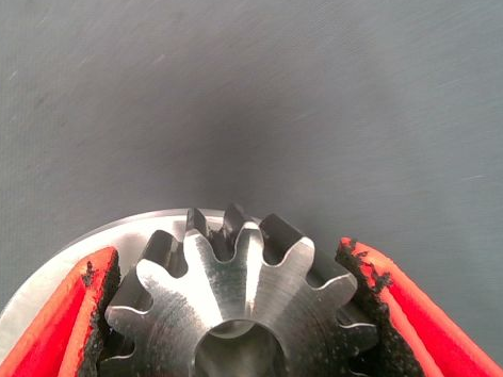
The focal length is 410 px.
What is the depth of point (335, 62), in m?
0.124
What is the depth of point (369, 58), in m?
0.124
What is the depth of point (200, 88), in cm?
12.5
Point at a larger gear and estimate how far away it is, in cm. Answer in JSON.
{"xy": [217, 313], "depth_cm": 7.0}
